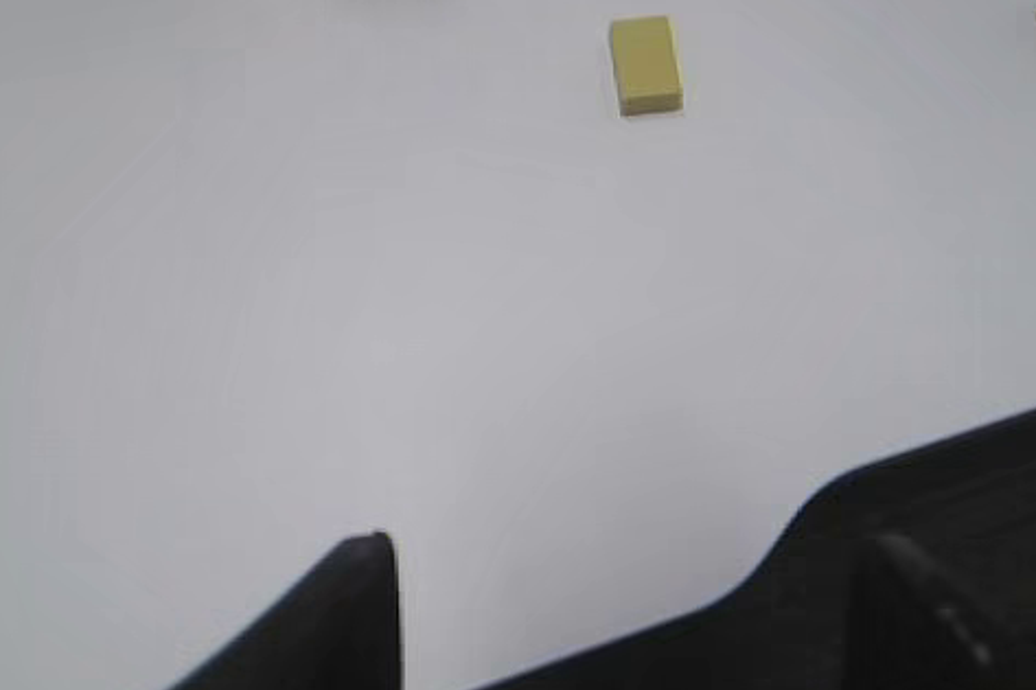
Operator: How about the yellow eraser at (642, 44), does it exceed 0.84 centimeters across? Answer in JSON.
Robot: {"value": true}
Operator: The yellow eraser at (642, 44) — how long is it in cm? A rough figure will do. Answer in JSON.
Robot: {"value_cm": 3}
